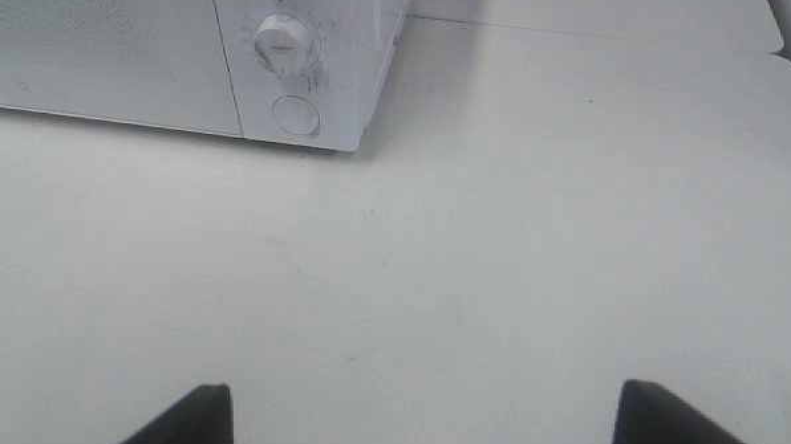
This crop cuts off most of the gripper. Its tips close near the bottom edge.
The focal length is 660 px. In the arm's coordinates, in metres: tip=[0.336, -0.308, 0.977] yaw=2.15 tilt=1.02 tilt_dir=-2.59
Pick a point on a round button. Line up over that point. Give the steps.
Round button: at (296, 114)
Going straight down, the gripper lands: below the image
Offset right in the image ≈ -0.079 m
Offset up in the image ≈ 0.345 m
Image right, in the arm's axes = (cos(yaw), sin(yaw)) = (cos(2.15), sin(2.15)) = (-0.547, 0.837)
Image up, in the arm's axes = (-sin(yaw), cos(yaw)) = (-0.837, -0.547)
Move = offset right × image right + offset up × image up = -0.079 × (-0.547, 0.837) + 0.345 × (-0.837, -0.547) = (-0.246, -0.255) m
New position = tip + move = (0.336, -0.308) + (-0.246, -0.255) = (0.090, -0.563) m
Length of the move = √((-0.246)² + (-0.255)²) = 0.354 m
Lined up to begin with (within 0.02 m)? 0.354 ≥ 0.02, so no
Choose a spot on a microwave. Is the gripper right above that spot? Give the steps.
Microwave: at (255, 52)
Going straight down, the gripper lands: below the image
Offset right in the image ≈ -0.100 m
Offset up in the image ≈ 0.335 m
Image right, in the arm's axes = (cos(yaw), sin(yaw)) = (cos(2.15), sin(2.15)) = (-0.547, 0.837)
Image up, in the arm's axes = (-sin(yaw), cos(yaw)) = (-0.837, -0.547)
Move = offset right × image right + offset up × image up = -0.100 × (-0.547, 0.837) + 0.335 × (-0.837, -0.547) = (-0.226, -0.267) m
New position = tip + move = (0.336, -0.308) + (-0.226, -0.267) = (0.110, -0.575) m
Length of the move = √((-0.226)² + (-0.267)²) = 0.350 m
Lined up (within 0.02 m)? 0.350 ≥ 0.02, so no
